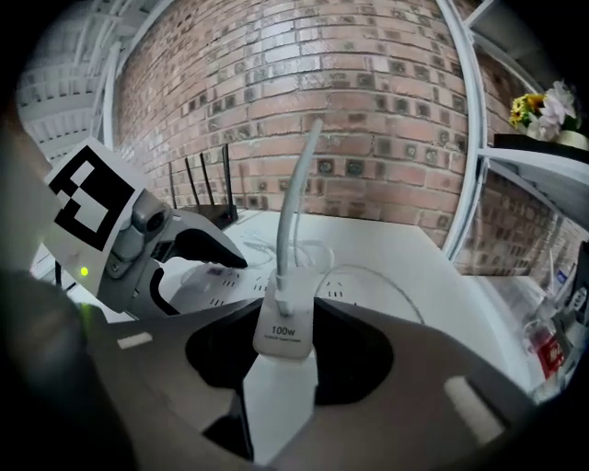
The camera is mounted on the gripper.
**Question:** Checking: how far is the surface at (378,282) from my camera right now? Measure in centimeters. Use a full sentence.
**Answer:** From where the picture was taken, the surface at (378,282) is about 18.2 cm away.

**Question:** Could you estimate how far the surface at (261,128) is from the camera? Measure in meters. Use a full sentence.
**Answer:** In this image, the depth of the surface at (261,128) is roughly 0.358 m.

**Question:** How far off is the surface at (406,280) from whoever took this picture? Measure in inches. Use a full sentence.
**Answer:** In camera coordinates, the surface at (406,280) has a depth of 7.0 in.

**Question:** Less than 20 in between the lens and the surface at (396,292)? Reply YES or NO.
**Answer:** YES

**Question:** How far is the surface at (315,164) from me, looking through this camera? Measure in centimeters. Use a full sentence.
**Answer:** Measured from the camera, the surface at (315,164) is 36.6 cm away.

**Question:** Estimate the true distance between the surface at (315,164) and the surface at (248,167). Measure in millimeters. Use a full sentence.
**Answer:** Measured point to point, the surface at (315,164) and the surface at (248,167) are 221 mm apart.

